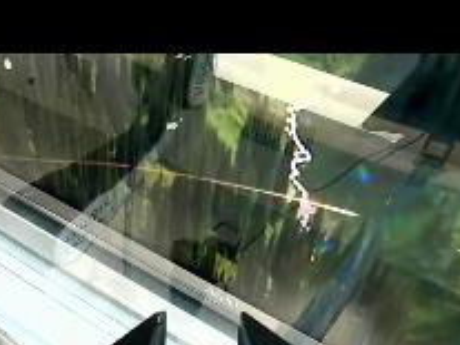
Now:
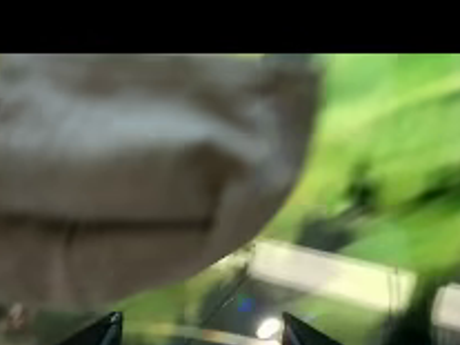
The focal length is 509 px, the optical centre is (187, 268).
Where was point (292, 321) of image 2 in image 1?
on the gripper
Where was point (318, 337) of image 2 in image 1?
on the gripper
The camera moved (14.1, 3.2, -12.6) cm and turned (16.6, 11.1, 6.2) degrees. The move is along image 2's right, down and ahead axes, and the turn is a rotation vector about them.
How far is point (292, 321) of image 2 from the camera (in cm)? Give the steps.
In image 1: it moves with the camera, so can't triangulate
Depth by eye ≈ 15.8 cm
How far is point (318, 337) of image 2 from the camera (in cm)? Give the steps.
In image 1: it moves with the camera, so can't triangulate
Depth by eye ≈ 14.4 cm
